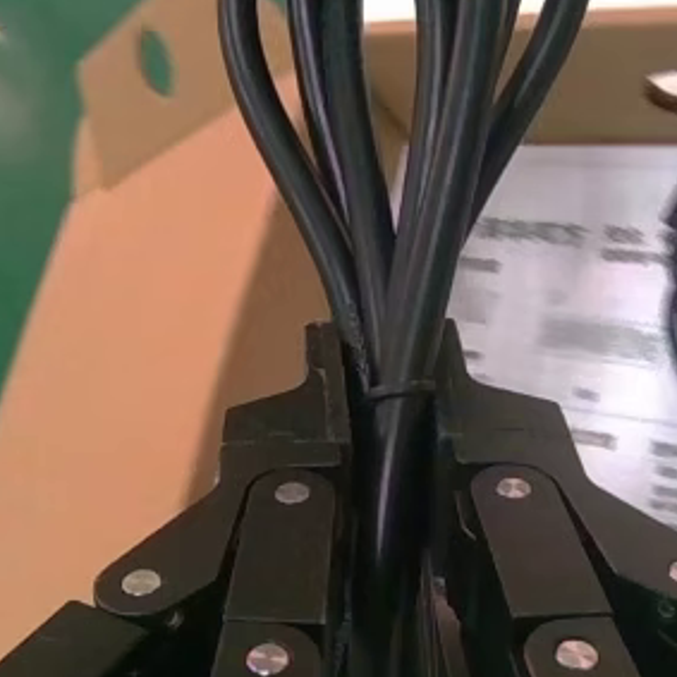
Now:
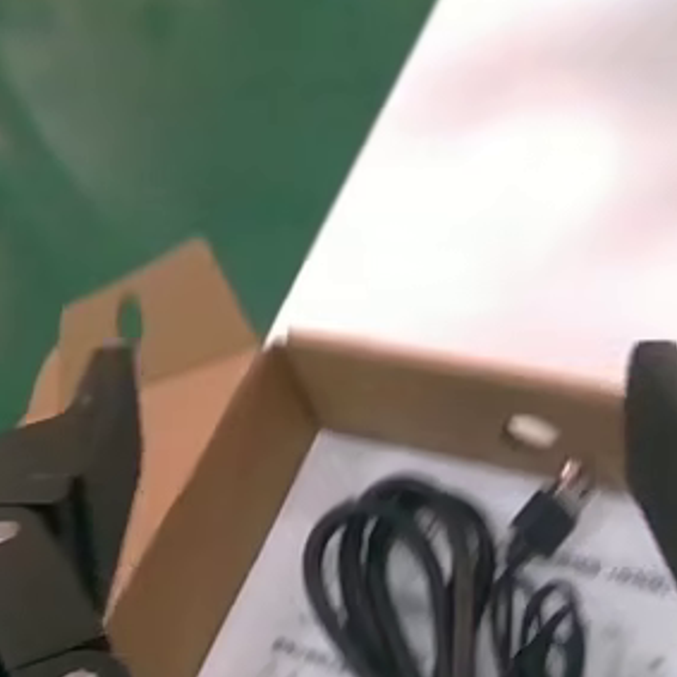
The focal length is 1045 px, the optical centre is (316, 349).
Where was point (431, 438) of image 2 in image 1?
[549, 127]
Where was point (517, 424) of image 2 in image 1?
[662, 87]
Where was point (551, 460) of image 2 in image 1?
out of view
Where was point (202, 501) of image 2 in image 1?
[286, 263]
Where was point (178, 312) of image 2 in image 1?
[206, 39]
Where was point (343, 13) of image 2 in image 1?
out of view
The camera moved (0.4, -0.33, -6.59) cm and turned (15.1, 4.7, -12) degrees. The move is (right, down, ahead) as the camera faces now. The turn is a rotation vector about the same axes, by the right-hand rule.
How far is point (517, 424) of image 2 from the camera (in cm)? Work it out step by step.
Same point in image 1: (662, 87)
Lens distortion: small
With the camera's turn undone = (662, 87) rotated by (-15.1, -4.7, 12) degrees = (579, 434)
Parallax in x = 579 - 517 = 62 px
Pixels from centre = 579 - 316 = 263 px
Depth = (focal length · move right - pixels from centre · move ahead) / parallax = (1045 · 0.4 - 263 · (-6.59)) / 62 = (418 - (-1733.17)) / 62 = 2151.17 / 62 = 34.7 cm
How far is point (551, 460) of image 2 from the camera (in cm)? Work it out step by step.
Same point in image 1: out of view, so can't triangulate
Estimated depth ≈ 34.1 cm
